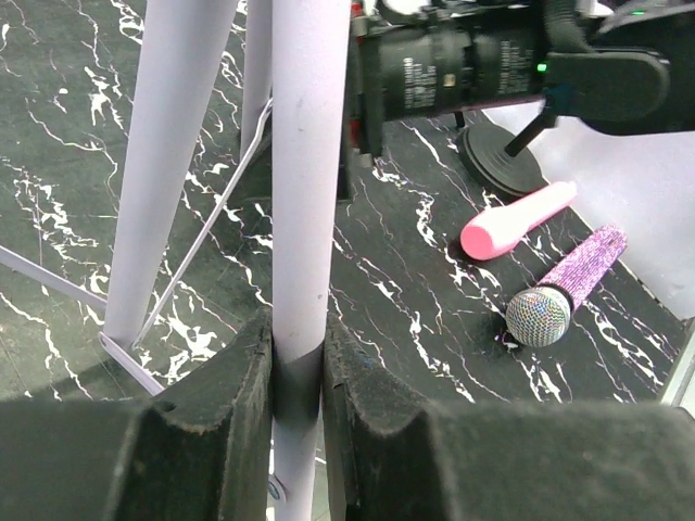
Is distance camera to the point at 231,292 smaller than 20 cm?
no

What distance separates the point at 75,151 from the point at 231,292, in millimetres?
Roughly 155 mm in a straight line.

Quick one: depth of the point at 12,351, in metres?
About 0.243 m from the camera.

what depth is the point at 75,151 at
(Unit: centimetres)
Estimated at 32.5 cm.

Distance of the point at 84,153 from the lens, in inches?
Depth: 12.9 in.

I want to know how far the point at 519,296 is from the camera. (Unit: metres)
About 0.427 m.

